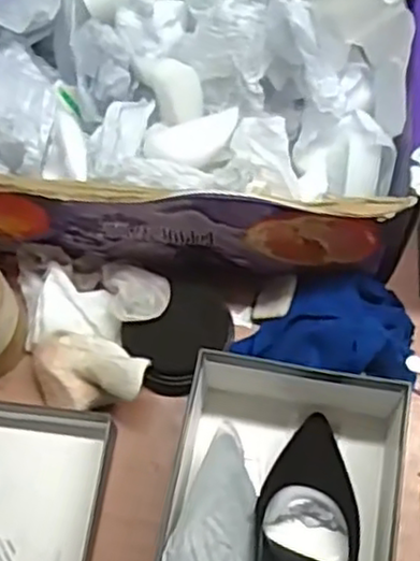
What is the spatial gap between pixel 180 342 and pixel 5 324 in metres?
0.143

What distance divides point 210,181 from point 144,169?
2.04 inches

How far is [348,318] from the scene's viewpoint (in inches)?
24.13

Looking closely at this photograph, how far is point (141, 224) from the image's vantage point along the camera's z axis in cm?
61.0

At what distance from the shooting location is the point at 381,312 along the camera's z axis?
24.75 inches

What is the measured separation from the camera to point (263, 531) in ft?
1.798

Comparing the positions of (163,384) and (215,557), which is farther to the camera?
(163,384)

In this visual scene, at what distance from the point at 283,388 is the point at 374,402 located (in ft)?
0.241

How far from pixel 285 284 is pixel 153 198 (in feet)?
0.518

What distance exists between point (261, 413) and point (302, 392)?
0.039 m

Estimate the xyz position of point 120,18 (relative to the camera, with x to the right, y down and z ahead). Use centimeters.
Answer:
(-7.4, -21.5, 62.8)

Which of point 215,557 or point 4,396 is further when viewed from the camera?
point 4,396

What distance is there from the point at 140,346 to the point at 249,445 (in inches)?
4.82

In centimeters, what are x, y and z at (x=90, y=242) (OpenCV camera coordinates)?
(-10.3, -3.2, 64.8)

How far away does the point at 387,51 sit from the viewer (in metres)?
0.632

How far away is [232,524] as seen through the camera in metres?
0.518

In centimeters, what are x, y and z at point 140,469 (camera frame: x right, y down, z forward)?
(-5.8, 15.5, 61.2)

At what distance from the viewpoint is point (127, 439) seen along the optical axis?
0.612m

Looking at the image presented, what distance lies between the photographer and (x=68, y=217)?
1.995ft

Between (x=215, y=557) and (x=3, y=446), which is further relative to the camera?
(x=3, y=446)

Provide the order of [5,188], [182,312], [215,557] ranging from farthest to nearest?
[182,312] > [5,188] > [215,557]

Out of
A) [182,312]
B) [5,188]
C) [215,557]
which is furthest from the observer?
[182,312]

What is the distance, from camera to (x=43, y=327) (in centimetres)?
63.1
